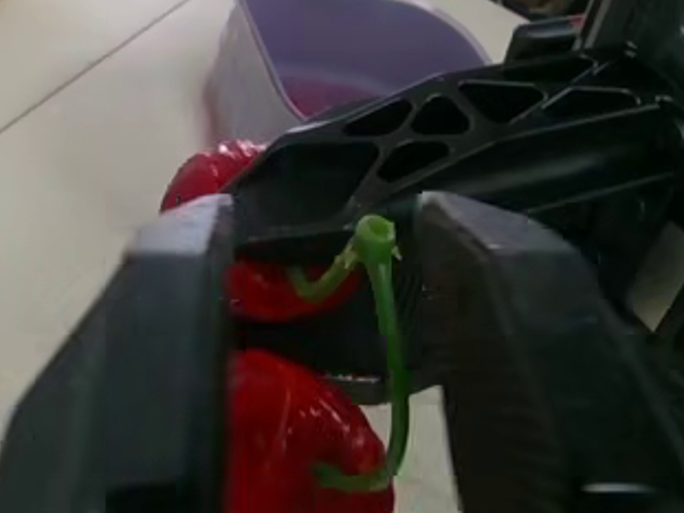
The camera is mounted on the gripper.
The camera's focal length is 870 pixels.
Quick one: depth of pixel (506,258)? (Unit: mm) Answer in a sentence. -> I'd estimate 78 mm.
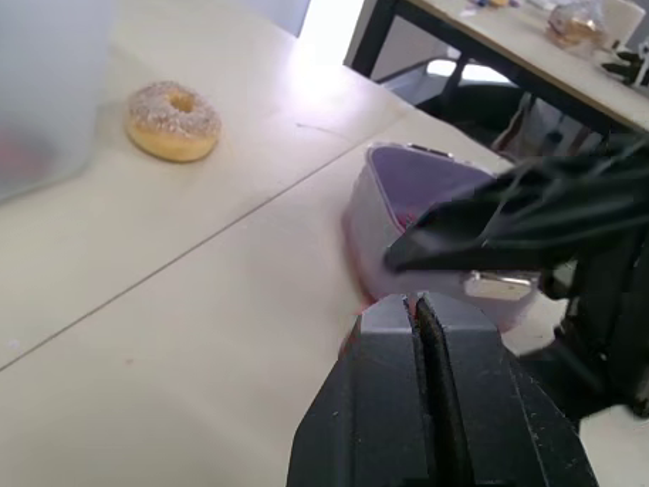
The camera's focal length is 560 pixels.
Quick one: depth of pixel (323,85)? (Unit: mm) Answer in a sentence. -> I'd estimate 707 mm.
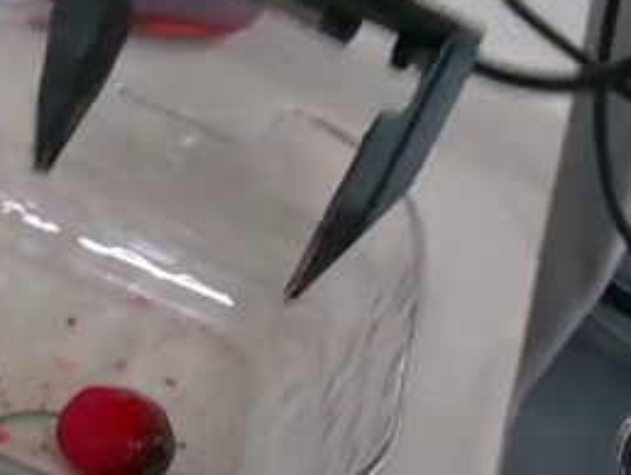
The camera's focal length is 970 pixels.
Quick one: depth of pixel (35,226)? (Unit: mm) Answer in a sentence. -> I'd estimate 323 mm.
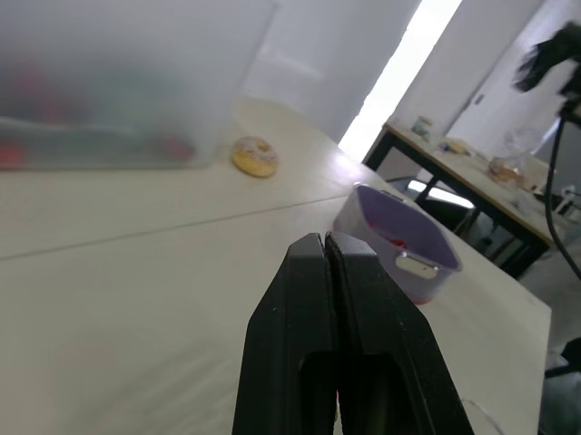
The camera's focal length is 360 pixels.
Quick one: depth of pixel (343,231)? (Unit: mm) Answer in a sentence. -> I'd estimate 454 mm.
